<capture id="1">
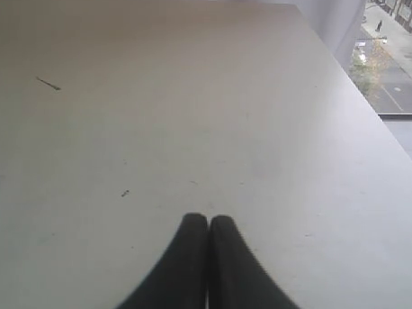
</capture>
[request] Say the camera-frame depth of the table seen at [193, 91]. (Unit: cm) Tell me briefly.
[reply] It's 47.9 cm away.
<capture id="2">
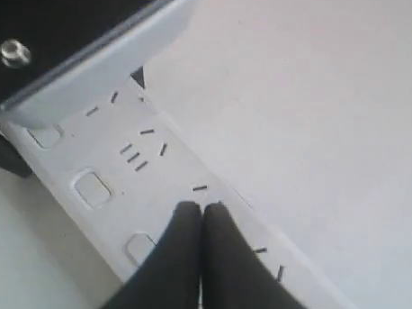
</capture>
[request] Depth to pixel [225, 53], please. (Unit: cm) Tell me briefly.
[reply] About 33.6 cm.
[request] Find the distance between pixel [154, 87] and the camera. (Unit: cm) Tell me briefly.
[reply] Around 31.3 cm.
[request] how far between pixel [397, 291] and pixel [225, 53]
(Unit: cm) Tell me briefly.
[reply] Best guess: 19.7 cm.
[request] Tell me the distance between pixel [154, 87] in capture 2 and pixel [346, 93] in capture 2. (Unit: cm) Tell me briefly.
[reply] They're about 14.2 cm apart.
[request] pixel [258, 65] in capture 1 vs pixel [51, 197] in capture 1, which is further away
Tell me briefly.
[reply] Pixel [258, 65] in capture 1 is further away.
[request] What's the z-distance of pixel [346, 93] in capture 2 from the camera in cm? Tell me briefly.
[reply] 32.9 cm.
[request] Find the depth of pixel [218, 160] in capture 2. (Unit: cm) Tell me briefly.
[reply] Its depth is about 28.8 cm.
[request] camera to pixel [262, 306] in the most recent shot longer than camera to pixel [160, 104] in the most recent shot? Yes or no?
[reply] no
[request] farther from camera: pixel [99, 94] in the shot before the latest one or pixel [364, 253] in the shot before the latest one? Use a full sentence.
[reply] Pixel [99, 94] in the shot before the latest one is farther.
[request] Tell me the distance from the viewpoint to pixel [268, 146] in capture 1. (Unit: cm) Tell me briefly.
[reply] It's roughly 41.5 cm from the lens.
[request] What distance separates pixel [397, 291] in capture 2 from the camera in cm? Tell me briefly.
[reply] The depth is 26.6 cm.
